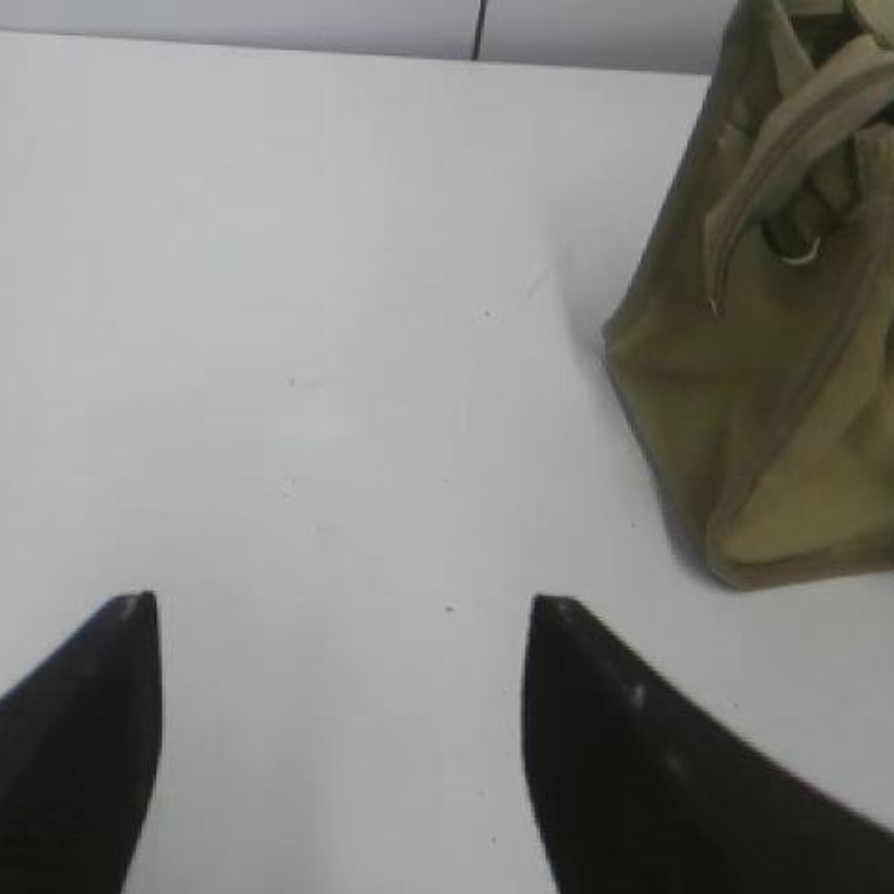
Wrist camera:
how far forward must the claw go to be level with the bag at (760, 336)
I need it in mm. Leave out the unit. 261
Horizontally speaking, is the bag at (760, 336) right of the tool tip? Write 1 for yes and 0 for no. 1
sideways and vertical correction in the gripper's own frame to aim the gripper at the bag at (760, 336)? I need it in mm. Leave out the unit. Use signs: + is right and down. [173, 31]
